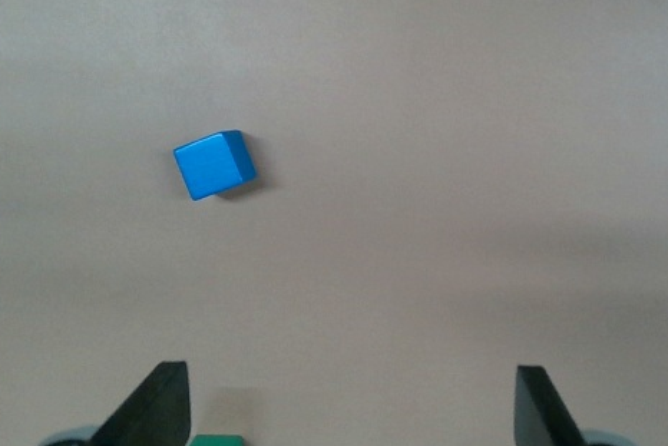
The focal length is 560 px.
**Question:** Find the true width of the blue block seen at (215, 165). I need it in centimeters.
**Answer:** Close to 6 centimeters.

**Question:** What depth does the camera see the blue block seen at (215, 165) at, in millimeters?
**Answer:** That's 490 millimeters.

